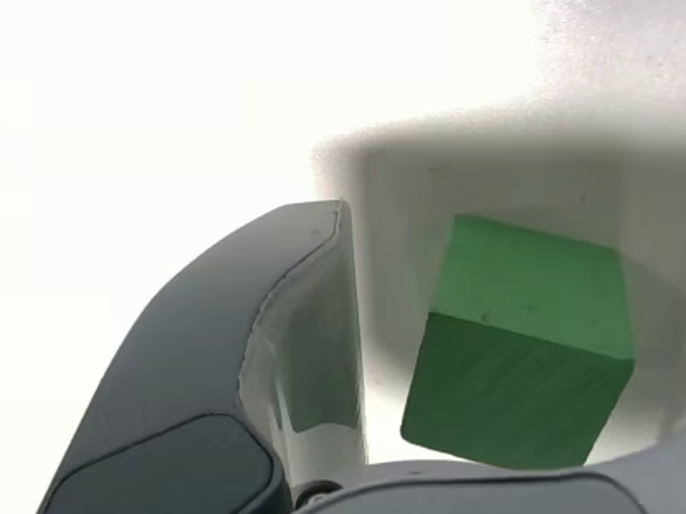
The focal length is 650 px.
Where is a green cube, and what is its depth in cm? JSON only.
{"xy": [526, 356], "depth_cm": 12.6}
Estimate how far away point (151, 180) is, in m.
0.18
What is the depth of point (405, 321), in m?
0.18
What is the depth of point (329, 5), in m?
0.14
